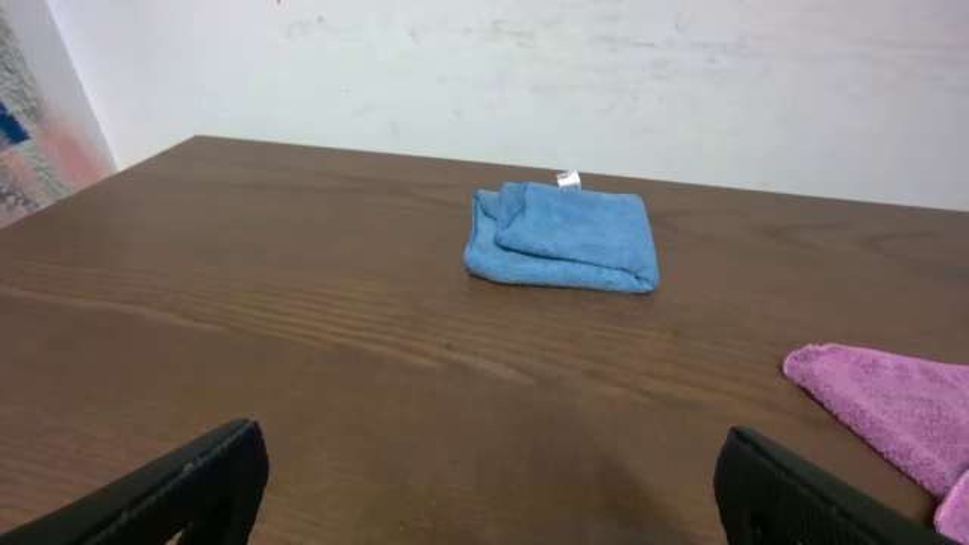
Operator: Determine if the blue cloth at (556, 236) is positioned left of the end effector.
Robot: no
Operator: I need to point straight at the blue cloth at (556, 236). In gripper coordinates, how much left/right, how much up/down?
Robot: right 5.7 cm; down 8.4 cm
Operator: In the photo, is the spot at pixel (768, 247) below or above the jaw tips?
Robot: above
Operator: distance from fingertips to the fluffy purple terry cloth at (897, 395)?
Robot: 34.2 cm
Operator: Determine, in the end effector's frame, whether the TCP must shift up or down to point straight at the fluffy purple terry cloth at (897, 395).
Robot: down
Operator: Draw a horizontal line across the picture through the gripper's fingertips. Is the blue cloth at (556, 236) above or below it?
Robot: above
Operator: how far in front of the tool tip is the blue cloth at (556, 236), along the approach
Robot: 31.8 cm
